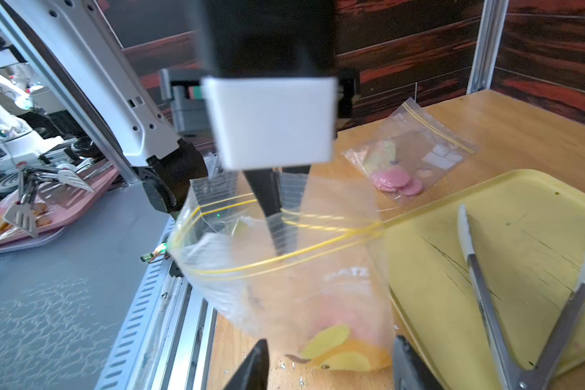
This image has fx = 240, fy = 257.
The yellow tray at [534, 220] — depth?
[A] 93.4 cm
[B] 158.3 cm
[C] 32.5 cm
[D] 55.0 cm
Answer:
[C] 32.5 cm
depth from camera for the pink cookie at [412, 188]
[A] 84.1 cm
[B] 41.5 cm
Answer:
[B] 41.5 cm
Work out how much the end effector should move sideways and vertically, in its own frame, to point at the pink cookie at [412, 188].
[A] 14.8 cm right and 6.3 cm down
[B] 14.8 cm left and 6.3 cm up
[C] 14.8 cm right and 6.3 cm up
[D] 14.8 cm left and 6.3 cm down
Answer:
[A] 14.8 cm right and 6.3 cm down
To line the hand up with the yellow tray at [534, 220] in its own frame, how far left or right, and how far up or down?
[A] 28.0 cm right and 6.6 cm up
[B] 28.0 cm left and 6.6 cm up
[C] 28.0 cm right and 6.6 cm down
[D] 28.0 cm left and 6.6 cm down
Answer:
[C] 28.0 cm right and 6.6 cm down
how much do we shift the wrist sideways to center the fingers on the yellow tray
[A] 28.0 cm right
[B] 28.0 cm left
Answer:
[A] 28.0 cm right
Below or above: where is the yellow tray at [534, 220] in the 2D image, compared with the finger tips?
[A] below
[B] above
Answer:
[B] above
